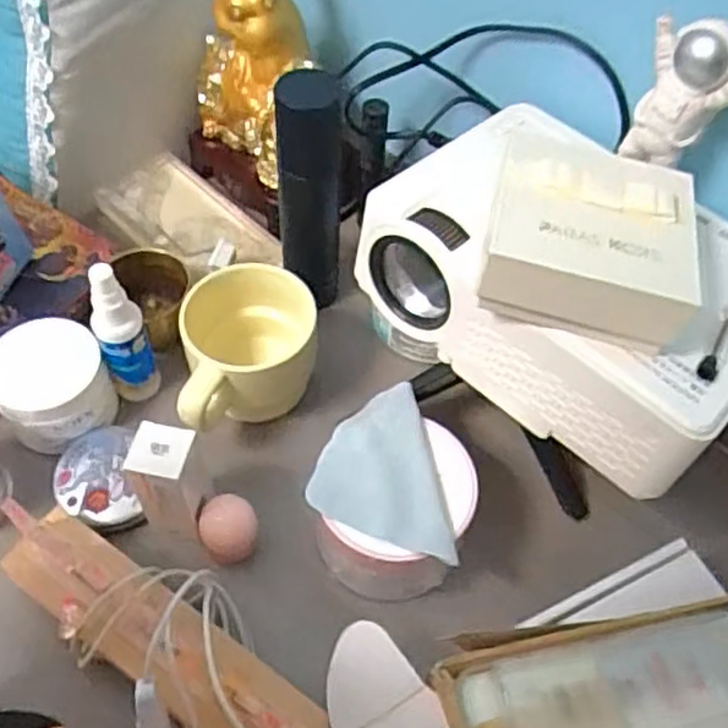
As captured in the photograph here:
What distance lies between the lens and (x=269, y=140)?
0.57 m

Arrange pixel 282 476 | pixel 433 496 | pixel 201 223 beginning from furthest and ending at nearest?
pixel 201 223 → pixel 282 476 → pixel 433 496

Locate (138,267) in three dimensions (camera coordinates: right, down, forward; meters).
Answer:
(-0.162, -0.070, 0.552)

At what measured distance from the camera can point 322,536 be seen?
42.0 centimetres

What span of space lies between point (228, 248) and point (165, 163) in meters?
0.13

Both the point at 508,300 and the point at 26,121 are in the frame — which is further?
the point at 26,121

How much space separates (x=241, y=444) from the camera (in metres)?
0.52

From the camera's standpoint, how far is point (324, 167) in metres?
0.55

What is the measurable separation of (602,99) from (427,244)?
16.2 centimetres

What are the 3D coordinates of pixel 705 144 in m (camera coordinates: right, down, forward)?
(0.185, -0.119, 0.417)

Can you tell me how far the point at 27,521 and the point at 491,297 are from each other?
270 mm

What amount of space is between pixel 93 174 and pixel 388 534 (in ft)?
1.28

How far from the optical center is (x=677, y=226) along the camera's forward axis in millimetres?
358

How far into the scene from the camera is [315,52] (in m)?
0.52

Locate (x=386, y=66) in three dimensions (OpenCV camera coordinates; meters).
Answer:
(0.014, -0.193, 0.499)

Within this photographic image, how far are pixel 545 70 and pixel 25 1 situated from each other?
345mm

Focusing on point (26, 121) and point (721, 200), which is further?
point (26, 121)

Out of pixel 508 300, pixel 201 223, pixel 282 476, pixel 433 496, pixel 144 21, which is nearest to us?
pixel 508 300

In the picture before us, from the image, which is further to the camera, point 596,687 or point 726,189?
point 726,189

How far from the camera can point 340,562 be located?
423 millimetres

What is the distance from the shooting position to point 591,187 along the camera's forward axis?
365mm

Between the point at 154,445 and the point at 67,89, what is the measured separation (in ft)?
1.00

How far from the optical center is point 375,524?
41.3cm
